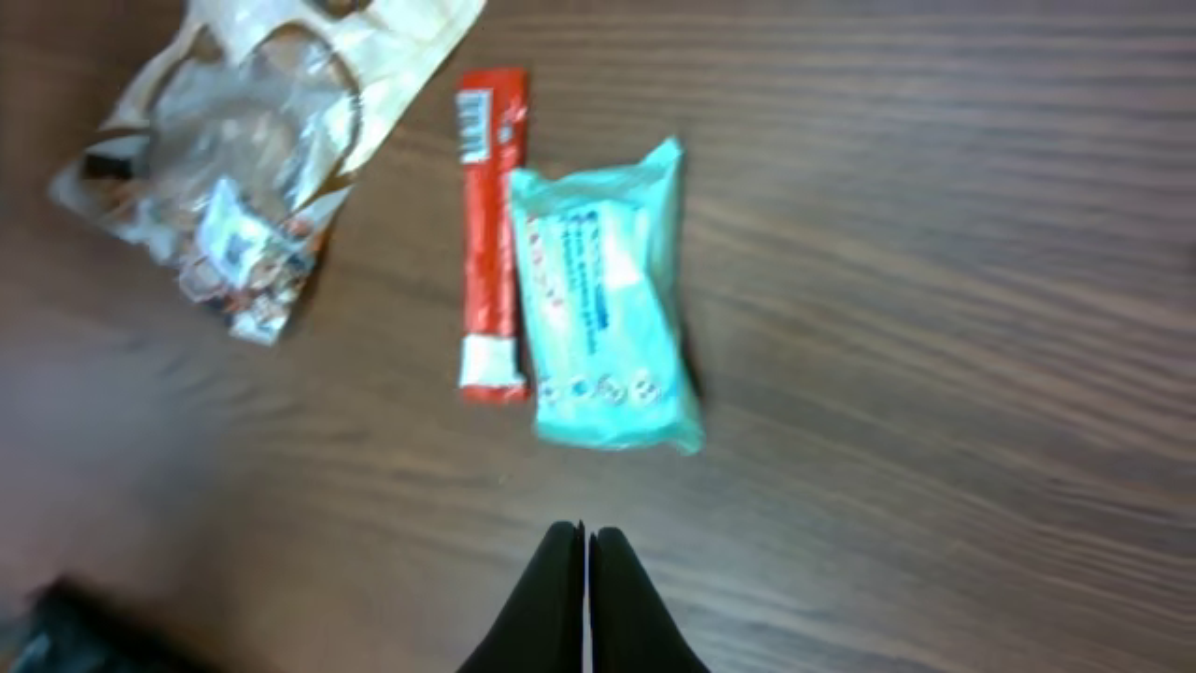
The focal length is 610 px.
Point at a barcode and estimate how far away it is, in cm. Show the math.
Location: (471, 100)
Endpoints: (473, 90), (473, 161)
Apparent size = 161 - 90 = 71 px
Actual size ≈ 3.3 cm
Depth = focal length · actual size / apparent size = 610 · 3.3 / 71 = 28.4 cm
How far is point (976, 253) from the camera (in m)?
0.234
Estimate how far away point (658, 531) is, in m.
0.291
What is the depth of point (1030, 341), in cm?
23.2
